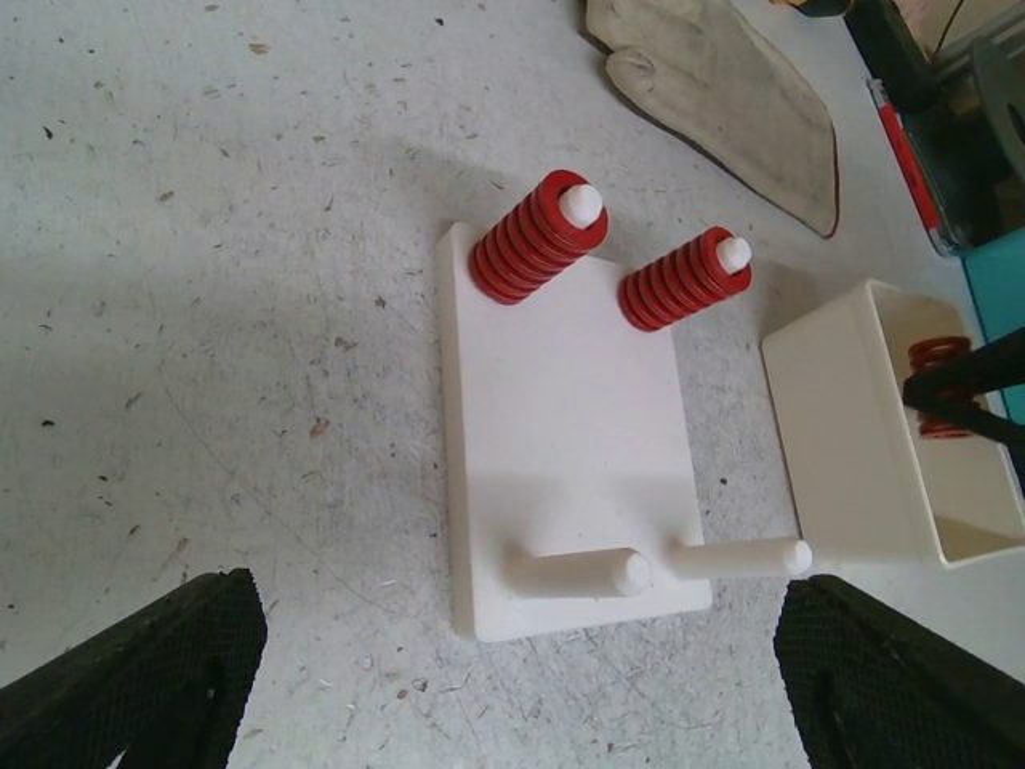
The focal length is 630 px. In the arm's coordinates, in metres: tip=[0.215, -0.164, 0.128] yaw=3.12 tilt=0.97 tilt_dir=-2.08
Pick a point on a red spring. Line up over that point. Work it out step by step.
Red spring: pixel (532, 244)
Where the gripper would land: (304, 623)
Gap right in the picture ~ 0.048 m
Gap up in the picture ~ 0.123 m
Picture right, in the arm's axes = (cos(yaw), sin(yaw)) = (cos(3.12), sin(3.12)) = (-1.000, 0.022)
Picture up, in the arm's axes = (-sin(yaw), cos(yaw)) = (-0.022, -1.000)
Move = gap right * picture right + gap up * picture up = 0.048 * (-1.000, 0.022) + 0.123 * (-0.022, -1.000) = (-0.051, -0.122) m
Target = tip + move = (0.215, -0.164) + (-0.051, -0.122) = (0.164, -0.286) m
Distance to move = sqrt((-0.051)**2 + (-0.122)**2) = 0.132 m
Lined up before moving (within 0.02 m)? 0.132 >= 0.02, so no
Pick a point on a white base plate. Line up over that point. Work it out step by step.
White base plate: pixel (567, 444)
Where the gripper would land: (304, 623)
Gap right in the picture ~ 0.092 m
Gap up in the picture ~ 0.068 m
Picture right, in the arm's axes = (cos(yaw), sin(yaw)) = (cos(3.12), sin(3.12)) = (-1.000, 0.022)
Picture up, in the arm's axes = (-sin(yaw), cos(yaw)) = (-0.022, -1.000)
Move = gap right * picture right + gap up * picture up = 0.092 * (-1.000, 0.022) + 0.068 * (-0.022, -1.000) = (-0.093, -0.066) m
Target = tip + move = (0.215, -0.164) + (-0.093, -0.066) = (0.122, -0.230) m
Distance to move = sqrt((-0.093)**2 + (-0.066)**2) = 0.114 m
Lined up before moving (within 0.02 m)? 0.114 >= 0.02, so no
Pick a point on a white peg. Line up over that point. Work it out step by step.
White peg: pixel (617, 572)
Where the gripper would land: (304, 623)
Gap right in the picture ~ 0.065 m
Gap up in the picture ~ 0.012 m
Picture right, in the arm's axes = (cos(yaw), sin(yaw)) = (cos(3.12), sin(3.12)) = (-1.000, 0.022)
Picture up, in the arm's axes = (-sin(yaw), cos(yaw)) = (-0.022, -1.000)
Move = gap right * picture right + gap up * picture up = 0.065 * (-1.000, 0.022) + 0.012 * (-0.022, -1.000) = (-0.065, -0.011) m
Target = tip + move = (0.215, -0.164) + (-0.065, -0.011) = (0.150, -0.175) m
Distance to move = sqrt((-0.065)**2 + (-0.011)**2) = 0.066 m
Lined up before moving (within 0.02 m)? 0.066 >= 0.02, so no
